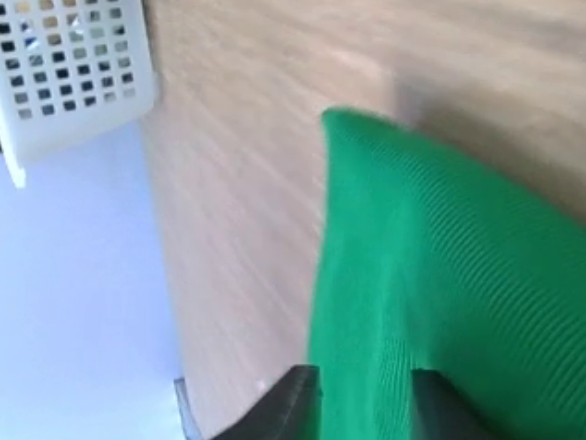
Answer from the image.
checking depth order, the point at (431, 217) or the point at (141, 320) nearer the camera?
The point at (431, 217).
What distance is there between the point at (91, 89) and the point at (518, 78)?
40.2 centimeters.
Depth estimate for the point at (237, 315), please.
45.5 centimeters.
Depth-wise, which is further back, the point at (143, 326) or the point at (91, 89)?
The point at (143, 326).
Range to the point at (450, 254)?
13.0 centimeters.
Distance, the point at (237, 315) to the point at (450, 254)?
33.5 centimeters.
